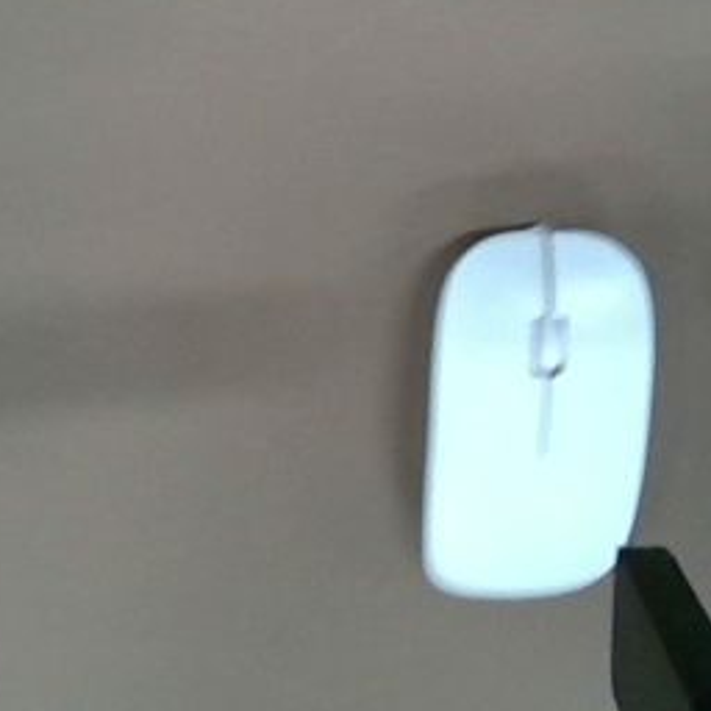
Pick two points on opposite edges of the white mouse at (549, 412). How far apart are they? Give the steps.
Real size ≈ 5.7 cm
Edges: (432, 407), (648, 418)
Apparent size = √((648 - 432)² + (418 - 407)²) = 216 px
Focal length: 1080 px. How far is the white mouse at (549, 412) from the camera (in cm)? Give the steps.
Depth = focal length × real size / apparent size = 1080 × 5.7 / 216 = 28.5 cm
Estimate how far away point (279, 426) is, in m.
0.299
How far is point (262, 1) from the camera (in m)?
0.262
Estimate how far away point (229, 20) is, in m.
0.263
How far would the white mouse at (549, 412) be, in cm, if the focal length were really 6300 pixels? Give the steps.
Depth = focal length × real size / apparent size = 6300 × 5.7 / 216 = 166.2 cm
